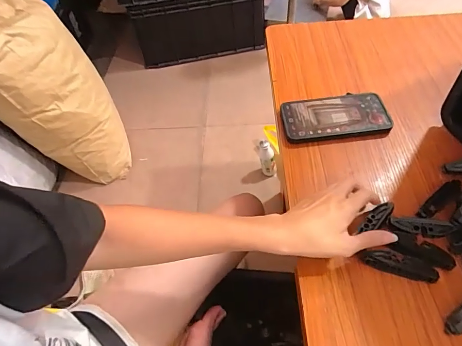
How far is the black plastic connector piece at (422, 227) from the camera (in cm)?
39.7
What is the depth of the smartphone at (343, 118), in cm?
52.5
